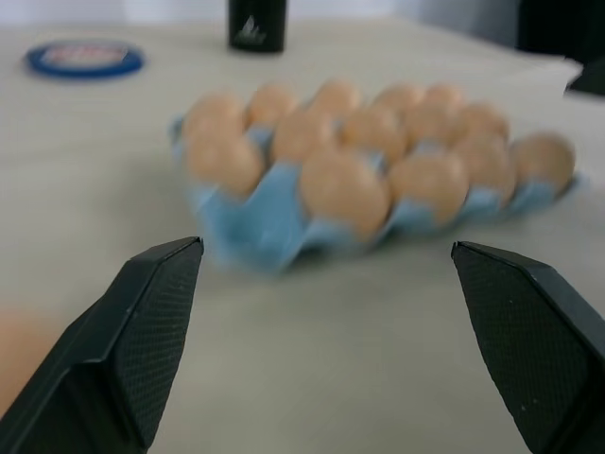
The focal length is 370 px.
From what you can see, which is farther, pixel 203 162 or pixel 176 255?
pixel 203 162

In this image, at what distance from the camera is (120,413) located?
61mm

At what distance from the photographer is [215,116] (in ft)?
0.742

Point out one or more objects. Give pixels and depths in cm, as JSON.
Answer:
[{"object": "carton", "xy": [269, 202], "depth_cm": 19.4}]

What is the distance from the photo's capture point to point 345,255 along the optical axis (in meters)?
0.203

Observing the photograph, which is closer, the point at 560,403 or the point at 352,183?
the point at 560,403

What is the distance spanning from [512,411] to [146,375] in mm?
71

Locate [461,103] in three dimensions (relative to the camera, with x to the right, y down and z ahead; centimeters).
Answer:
(11.3, -8.7, 26.0)

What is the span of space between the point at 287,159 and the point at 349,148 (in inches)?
1.47

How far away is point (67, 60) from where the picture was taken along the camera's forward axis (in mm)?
401

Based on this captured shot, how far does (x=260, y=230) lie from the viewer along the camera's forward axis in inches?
7.44

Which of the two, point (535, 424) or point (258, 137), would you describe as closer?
point (535, 424)

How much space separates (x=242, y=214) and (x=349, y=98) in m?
0.107

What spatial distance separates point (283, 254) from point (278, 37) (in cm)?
41.7

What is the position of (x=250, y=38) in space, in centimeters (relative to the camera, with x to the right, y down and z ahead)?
(-6.7, -25.0, 48.9)

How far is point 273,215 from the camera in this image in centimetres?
19.3

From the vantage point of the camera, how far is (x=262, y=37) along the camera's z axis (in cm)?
48.8

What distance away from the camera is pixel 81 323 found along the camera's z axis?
0.061 meters
